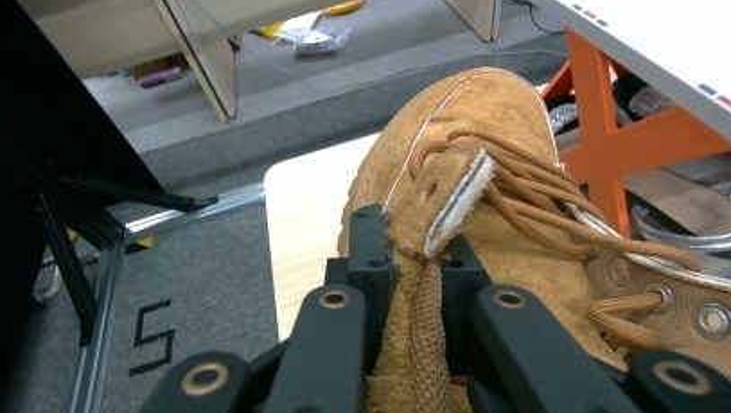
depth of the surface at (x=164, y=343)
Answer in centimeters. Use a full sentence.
Along the camera's viewing axis, the surface at (x=164, y=343) is 108.5 cm out.
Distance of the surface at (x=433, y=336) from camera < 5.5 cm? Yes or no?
no
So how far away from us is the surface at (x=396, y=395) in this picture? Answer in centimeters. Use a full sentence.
The depth of the surface at (x=396, y=395) is 7.0 cm.
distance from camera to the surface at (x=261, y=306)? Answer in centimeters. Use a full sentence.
The camera sees the surface at (x=261, y=306) at a depth of 110.8 cm.
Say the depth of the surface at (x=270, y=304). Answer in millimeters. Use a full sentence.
The surface at (x=270, y=304) sits 1108 mm from the camera.
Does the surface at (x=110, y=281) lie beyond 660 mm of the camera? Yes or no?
yes
